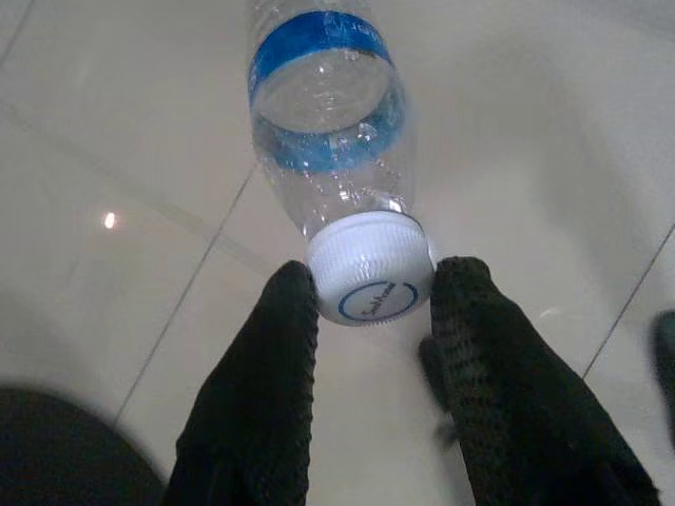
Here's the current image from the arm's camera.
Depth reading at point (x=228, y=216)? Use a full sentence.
The range from the camera to point (x=228, y=216) is 0.665 metres.

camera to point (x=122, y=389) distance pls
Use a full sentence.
The estimated depth of point (x=122, y=389) from the camera is 0.737 metres.

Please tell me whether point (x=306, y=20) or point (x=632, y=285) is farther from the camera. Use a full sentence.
Of point (x=306, y=20) and point (x=632, y=285), the more remote from the camera is point (x=632, y=285).

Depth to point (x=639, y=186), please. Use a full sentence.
Point (x=639, y=186) lies at roughly 0.546 metres from the camera.

